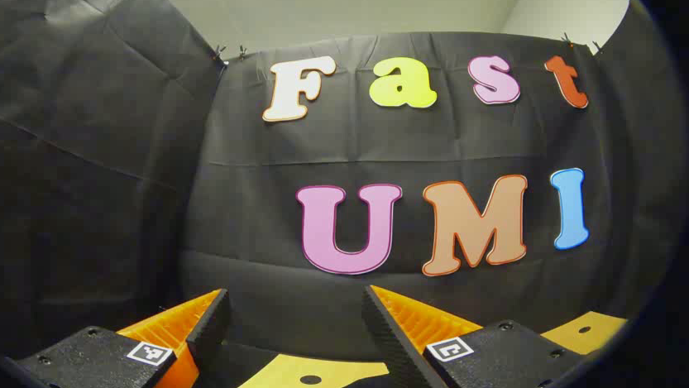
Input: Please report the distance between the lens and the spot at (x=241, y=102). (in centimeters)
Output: Approximately 92.2 cm.
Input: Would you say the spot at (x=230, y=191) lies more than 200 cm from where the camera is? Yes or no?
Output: No.
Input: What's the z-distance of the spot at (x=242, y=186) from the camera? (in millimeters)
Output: Around 820 mm.
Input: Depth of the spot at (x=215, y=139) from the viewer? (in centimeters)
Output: It's 89.6 cm away.
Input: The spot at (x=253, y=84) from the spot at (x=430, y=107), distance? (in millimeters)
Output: Close to 702 mm.
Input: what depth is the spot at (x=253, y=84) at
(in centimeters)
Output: About 93.8 cm from the camera.
